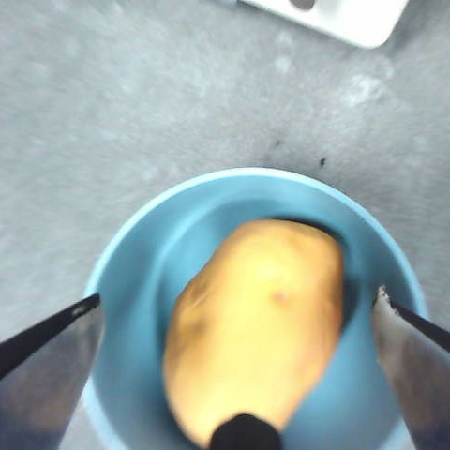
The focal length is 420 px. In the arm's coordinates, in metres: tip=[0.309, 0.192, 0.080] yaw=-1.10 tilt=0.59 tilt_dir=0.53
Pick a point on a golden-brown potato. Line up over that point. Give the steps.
Golden-brown potato: at (260, 318)
Going straight down, the gripper lands at: (239, 306)
Error right in the picture ≈ 0.007 m
Error up in the picture ≈ -0.004 m
Picture right, in the arm's axes = (cos(yaw), sin(yaw)) = (cos(-1.10), sin(-1.10)) = (0.454, -0.891)
Picture up, in the arm's axes = (-sin(yaw), cos(yaw)) = (0.891, 0.454)
Move = error right × picture right + error up × picture up = 0.007 × (0.454, -0.891) + (-0.004) × (0.891, 0.454) = (0.000, -0.008) m
Goal = tip + move = (0.309, 0.192) + (0.000, -0.008) = (0.309, 0.184) m
Distance to move = √(0.000² + (-0.008)²) = 0.008 m
Lined up before moving (within 0.02 m)? 0.008 < 0.02, so yes
